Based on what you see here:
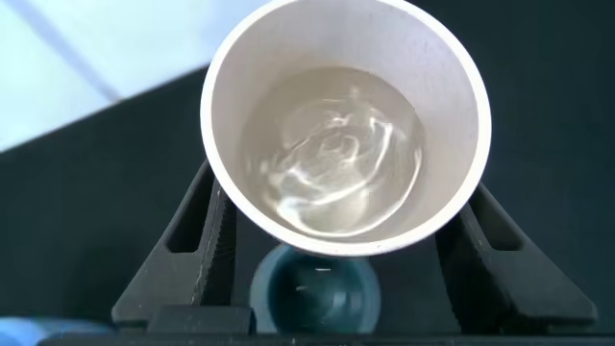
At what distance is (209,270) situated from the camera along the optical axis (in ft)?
0.243

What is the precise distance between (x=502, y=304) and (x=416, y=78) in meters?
0.070

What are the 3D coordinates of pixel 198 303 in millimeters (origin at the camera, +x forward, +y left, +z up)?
(67, 22, -29)

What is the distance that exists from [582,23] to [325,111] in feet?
1.464

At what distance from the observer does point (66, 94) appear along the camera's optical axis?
0.330 meters

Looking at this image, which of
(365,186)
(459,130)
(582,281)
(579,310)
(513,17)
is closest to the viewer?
(579,310)

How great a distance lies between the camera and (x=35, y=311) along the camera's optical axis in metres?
0.279

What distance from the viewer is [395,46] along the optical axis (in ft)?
0.329

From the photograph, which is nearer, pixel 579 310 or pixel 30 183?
pixel 579 310

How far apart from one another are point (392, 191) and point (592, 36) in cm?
43.8

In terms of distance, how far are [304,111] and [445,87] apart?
0.053 metres

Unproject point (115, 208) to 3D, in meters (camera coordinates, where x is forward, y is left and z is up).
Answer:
(0.310, 0.187, -0.036)

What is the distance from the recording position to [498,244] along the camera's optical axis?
85 millimetres

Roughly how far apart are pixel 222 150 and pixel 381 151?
0.212 ft

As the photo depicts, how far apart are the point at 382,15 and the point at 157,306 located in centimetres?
9.9

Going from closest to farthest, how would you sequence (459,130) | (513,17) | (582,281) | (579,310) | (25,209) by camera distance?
(579,310) < (459,130) < (582,281) < (25,209) < (513,17)

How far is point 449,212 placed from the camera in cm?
7.3

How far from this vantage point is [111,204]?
12.28 inches

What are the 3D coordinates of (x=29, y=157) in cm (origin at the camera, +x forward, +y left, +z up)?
(33.7, 29.9, 1.6)

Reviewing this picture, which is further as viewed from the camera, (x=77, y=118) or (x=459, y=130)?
(x=77, y=118)

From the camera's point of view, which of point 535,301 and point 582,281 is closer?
point 535,301

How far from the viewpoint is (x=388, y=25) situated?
9.6cm

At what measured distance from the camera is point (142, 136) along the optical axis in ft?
1.104
